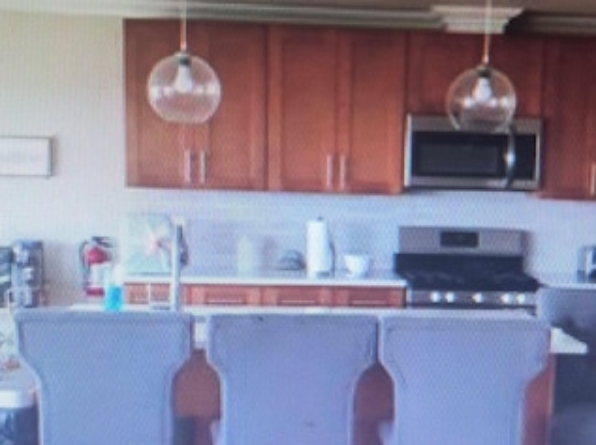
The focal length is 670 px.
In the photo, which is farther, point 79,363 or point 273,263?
point 273,263

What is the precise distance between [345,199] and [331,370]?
2134 millimetres

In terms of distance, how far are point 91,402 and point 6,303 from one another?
207cm

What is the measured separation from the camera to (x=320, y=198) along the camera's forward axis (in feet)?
13.6

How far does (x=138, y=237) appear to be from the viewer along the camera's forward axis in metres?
3.90

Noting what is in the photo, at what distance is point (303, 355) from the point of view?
6.85 feet

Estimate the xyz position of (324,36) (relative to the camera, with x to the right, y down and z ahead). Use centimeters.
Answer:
(15, -107, 377)

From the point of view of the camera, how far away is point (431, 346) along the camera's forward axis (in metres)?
2.05

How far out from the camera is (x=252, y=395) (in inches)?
84.0

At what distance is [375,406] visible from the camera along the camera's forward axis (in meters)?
2.47

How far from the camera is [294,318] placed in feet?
6.76

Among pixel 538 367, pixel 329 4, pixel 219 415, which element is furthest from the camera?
pixel 329 4

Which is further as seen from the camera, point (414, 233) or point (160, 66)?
point (414, 233)

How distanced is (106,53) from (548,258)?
2961 mm

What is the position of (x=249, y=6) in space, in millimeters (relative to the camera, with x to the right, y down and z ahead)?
(-279, -1249, 3830)

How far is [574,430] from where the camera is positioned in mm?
2447

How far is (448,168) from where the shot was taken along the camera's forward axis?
12.5ft

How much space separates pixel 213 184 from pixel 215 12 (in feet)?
3.28

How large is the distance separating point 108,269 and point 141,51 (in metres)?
1.24

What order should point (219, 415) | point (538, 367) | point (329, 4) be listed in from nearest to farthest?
1. point (538, 367)
2. point (219, 415)
3. point (329, 4)

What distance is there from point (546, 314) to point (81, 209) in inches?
108

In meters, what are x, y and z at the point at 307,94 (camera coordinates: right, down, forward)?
(0.06, -0.73, 3.81)

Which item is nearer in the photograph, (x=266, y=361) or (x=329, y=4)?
(x=266, y=361)
